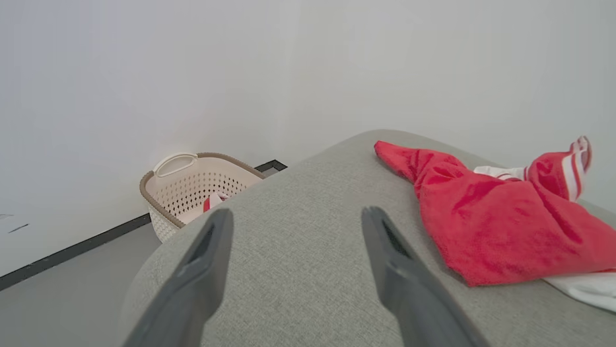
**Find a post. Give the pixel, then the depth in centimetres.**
I can't spot any post.

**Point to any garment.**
[499, 223]

